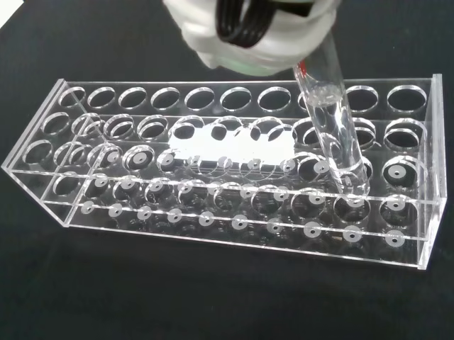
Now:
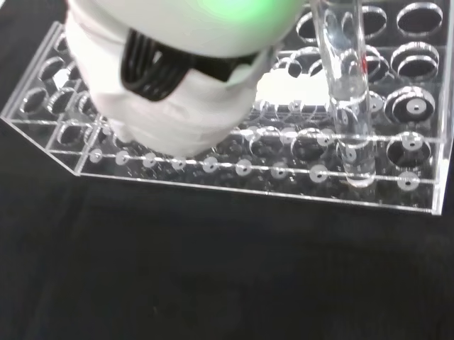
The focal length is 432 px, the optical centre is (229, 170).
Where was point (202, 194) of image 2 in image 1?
[195, 247]
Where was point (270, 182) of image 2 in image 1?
[265, 236]
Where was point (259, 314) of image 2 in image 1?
out of view
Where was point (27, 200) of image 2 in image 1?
[11, 251]
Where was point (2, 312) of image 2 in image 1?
out of view
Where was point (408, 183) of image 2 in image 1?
[394, 240]
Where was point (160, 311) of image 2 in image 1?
out of view
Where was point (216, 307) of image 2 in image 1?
out of view
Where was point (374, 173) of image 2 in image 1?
[364, 230]
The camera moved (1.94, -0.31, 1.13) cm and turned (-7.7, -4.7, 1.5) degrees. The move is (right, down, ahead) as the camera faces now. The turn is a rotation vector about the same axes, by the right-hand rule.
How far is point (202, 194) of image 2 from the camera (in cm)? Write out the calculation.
Match in image 1: (195, 247)
Lens distortion: small
With the camera's turn undone = (195, 247) rotated by (7.7, 4.7, -1.5) degrees = (232, 188)
Disparity in x = 232 − 202 = 30 px
Pixels from centre = 232 − 229 = 3 px
Depth = (focal length × move right − pixels from centre × move ahead) / disparity = (432 × 1.94 − 3 × 1.13) / 30 = (838.08 − 3.39) / 30 = 834.69 / 30 = 27.8 cm
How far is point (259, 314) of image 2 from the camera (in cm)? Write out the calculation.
Match in image 1: out of view, so can't triangulate
Depth by eye ≈ 22.7 cm
